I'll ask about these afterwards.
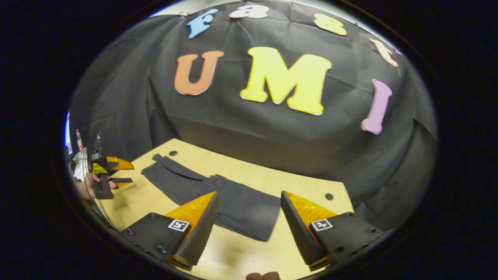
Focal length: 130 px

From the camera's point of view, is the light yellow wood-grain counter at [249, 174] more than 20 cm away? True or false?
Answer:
true
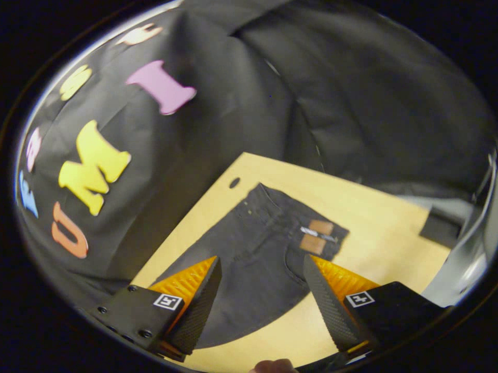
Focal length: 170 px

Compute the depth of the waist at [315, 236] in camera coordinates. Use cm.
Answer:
26.9 cm
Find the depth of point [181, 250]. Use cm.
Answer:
51.7 cm
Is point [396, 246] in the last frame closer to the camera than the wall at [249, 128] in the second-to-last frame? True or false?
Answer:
true
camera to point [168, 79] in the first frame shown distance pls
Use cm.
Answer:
49.6 cm
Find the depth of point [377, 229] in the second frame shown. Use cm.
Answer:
20.0 cm
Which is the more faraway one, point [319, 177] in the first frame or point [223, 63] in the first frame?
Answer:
point [319, 177] in the first frame
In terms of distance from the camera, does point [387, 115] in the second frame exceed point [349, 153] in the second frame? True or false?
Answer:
false
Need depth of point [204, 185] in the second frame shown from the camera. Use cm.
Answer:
65.6 cm
